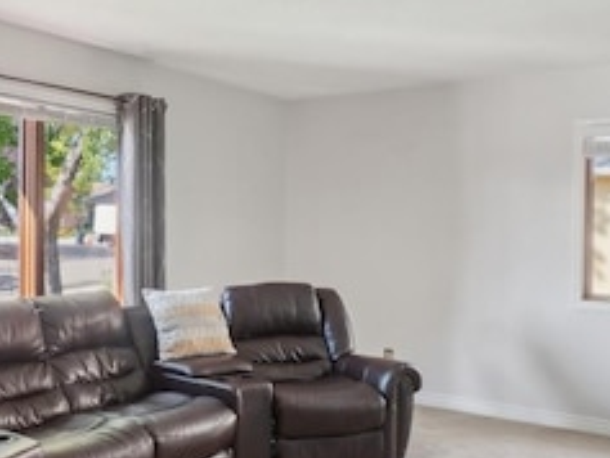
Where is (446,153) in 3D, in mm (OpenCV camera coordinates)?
(1050, -571, 5847)

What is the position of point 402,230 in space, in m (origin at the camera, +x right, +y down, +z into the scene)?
(0.75, 0.01, 6.06)

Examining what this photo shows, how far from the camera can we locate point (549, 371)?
17.8 feet

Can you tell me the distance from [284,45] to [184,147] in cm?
129

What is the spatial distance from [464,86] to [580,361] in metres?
2.12

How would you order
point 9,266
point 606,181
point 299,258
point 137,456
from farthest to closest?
point 299,258
point 606,181
point 9,266
point 137,456

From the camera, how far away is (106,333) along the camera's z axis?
409 centimetres

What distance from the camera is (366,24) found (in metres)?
4.16

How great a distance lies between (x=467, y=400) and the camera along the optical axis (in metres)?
5.76

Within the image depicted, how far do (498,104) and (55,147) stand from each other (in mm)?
3107

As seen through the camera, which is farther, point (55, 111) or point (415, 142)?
point (415, 142)

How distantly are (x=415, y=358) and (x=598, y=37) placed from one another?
272 centimetres

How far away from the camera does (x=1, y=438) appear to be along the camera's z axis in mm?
2818

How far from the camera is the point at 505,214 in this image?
18.3 feet

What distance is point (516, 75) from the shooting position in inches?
218

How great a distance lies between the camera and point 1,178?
14.3 ft

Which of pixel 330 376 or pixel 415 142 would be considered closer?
pixel 330 376

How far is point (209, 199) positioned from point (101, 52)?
141cm

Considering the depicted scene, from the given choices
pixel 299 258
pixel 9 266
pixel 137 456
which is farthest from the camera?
pixel 299 258

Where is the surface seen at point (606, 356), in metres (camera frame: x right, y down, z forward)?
(1.98, 0.84, 5.20)

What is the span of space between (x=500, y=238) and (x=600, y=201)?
2.32ft

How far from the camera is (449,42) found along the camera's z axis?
4.56m
